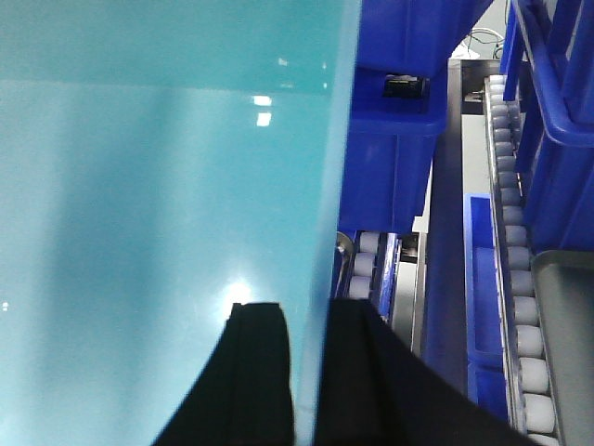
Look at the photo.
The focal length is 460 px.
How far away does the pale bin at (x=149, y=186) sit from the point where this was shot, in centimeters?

21.4 centimeters

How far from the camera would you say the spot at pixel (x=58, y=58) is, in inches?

9.3 inches

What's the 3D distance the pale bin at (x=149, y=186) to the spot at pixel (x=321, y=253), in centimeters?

12.2 centimeters

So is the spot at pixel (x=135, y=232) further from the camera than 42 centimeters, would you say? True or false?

false

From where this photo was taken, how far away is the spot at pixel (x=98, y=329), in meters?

0.219 meters

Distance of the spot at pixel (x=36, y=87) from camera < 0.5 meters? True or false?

true

